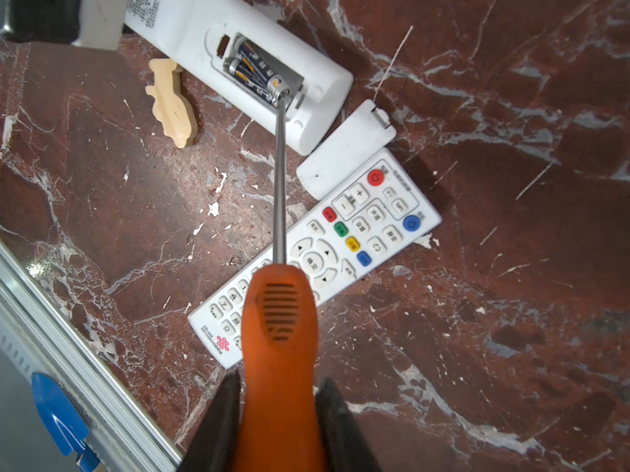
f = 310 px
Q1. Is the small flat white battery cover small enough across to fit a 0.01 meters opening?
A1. no

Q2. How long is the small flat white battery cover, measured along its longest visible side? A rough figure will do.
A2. about 0.06 meters

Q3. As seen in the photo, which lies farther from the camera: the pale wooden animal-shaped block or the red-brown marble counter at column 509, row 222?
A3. the pale wooden animal-shaped block

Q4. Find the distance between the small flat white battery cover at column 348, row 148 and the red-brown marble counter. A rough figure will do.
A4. about 0.09 meters

